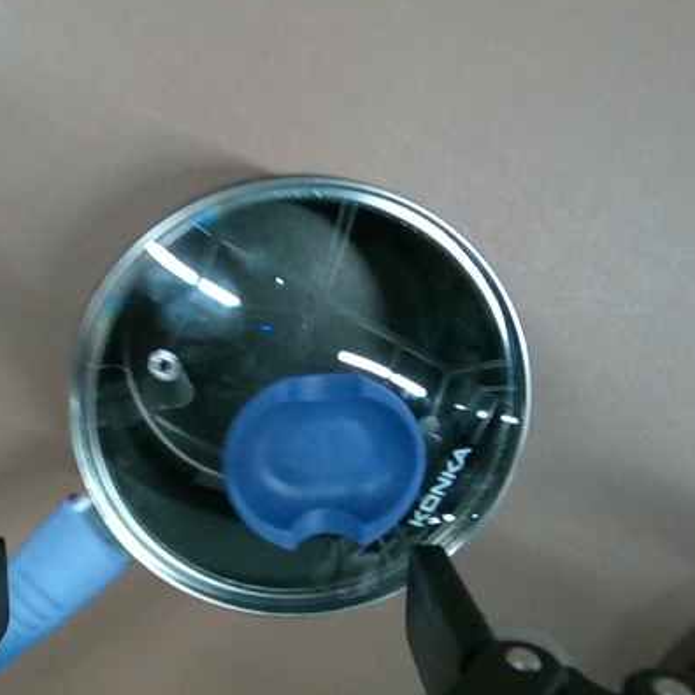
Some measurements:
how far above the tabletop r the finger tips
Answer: The fingertips are 174 millimetres off the tabletop.
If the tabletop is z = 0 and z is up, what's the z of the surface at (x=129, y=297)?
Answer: The surface at (x=129, y=297) is 82 millimetres above the tabletop.
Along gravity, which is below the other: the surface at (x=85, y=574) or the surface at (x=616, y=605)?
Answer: Of the surface at (x=85, y=574) and the surface at (x=616, y=605), the surface at (x=616, y=605) is lower.
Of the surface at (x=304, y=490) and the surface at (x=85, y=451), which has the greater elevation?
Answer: Of the surface at (x=304, y=490) and the surface at (x=85, y=451), the surface at (x=304, y=490) is higher.
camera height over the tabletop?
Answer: The camera is 322 millimetres above the tabletop.
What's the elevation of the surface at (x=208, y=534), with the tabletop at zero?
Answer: The surface at (x=208, y=534) is 76 millimetres above the tabletop.
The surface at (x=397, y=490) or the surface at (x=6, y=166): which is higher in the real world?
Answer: Of the surface at (x=397, y=490) and the surface at (x=6, y=166), the surface at (x=397, y=490) is higher.
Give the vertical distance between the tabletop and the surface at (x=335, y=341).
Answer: Measured up from the tabletop, the surface at (x=335, y=341) is at 29 millimetres.
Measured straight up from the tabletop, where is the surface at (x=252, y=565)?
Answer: The surface at (x=252, y=565) is 78 millimetres above the tabletop.
